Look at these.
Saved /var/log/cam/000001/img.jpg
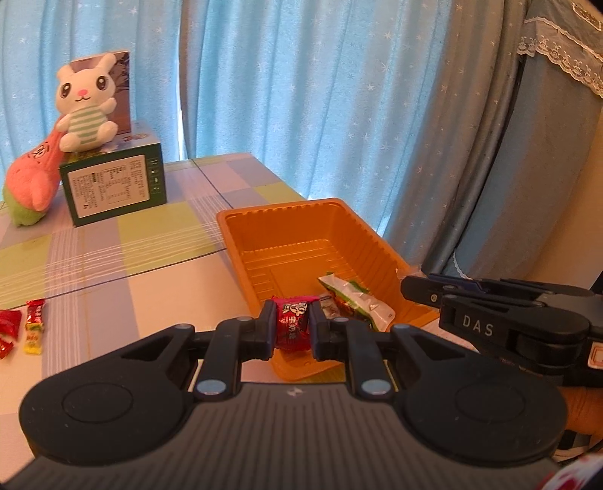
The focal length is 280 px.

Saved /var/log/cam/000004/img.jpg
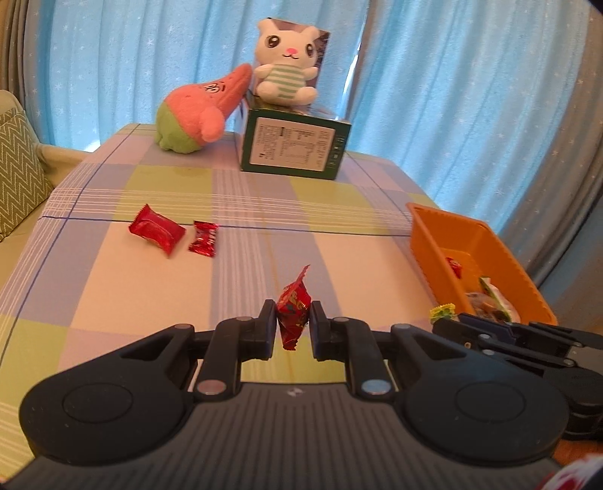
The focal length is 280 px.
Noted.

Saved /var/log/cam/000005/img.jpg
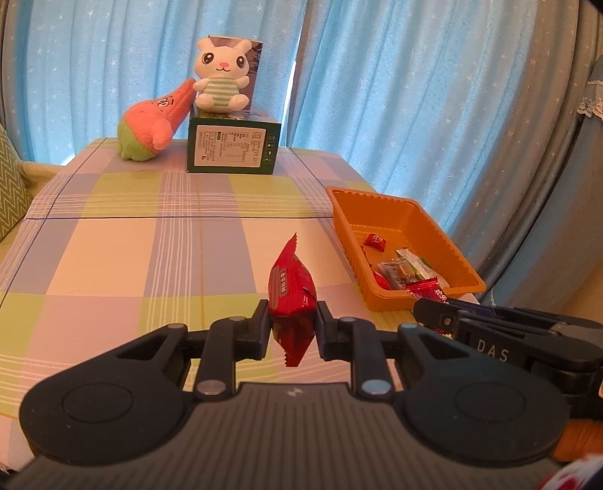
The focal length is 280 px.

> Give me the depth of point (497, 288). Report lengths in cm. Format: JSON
{"value_cm": 113.1}
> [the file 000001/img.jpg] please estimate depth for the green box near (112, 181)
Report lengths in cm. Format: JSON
{"value_cm": 43.2}
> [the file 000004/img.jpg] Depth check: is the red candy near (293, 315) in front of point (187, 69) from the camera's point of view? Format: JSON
{"value": true}
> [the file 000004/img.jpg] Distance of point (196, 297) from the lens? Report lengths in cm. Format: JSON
{"value_cm": 28.3}
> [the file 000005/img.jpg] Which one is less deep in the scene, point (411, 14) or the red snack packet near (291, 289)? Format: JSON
{"value": "red snack packet near (291, 289)"}
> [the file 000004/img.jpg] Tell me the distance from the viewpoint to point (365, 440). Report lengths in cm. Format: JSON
{"value_cm": 4.3}
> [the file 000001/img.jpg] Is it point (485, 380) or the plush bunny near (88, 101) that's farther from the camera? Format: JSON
{"value": "plush bunny near (88, 101)"}
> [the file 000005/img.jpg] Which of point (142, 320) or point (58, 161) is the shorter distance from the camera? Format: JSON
{"value": "point (142, 320)"}
